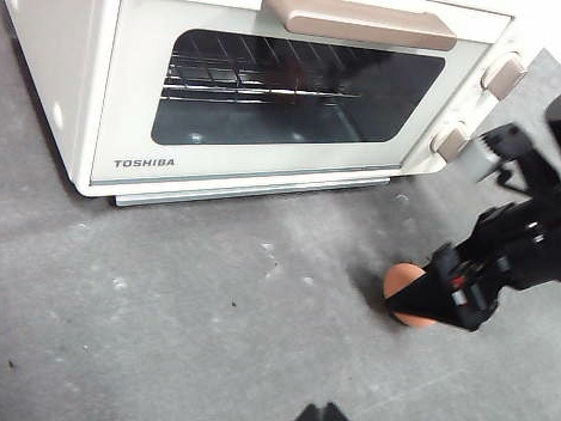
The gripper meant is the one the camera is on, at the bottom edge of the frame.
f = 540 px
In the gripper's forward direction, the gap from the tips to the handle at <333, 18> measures 22.4 cm.
